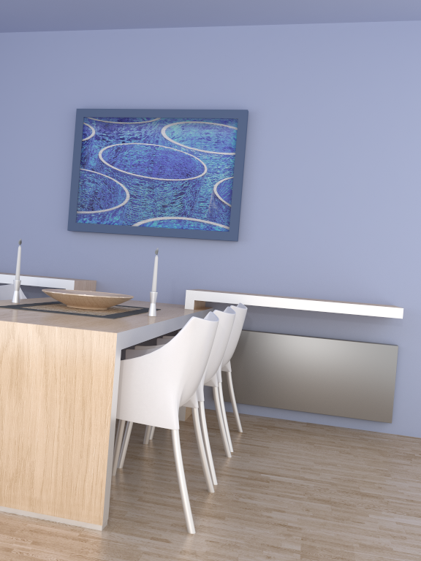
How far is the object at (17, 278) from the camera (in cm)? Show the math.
Opposite edges: (21, 241), (15, 303)
Real span ≈ 34.0 cm
Span in pixels = √((21 - 15)² + (303 - 241)²) = 62 px
Focal length ≈ 650 px
Depth = focal length · real span / span in pixels = 650 · 34.0 / 62 = 356.5 cm
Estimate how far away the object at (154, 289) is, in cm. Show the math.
Opposite edges: (155, 250), (152, 316)
Real span ≈ 33.6 cm
Span in pixels = √((155 - 152)² + (316 - 250)²) = 66 px
Depth = focal length · real span / span in pixels = 650 · 33.6 / 66 = 330.9 cm
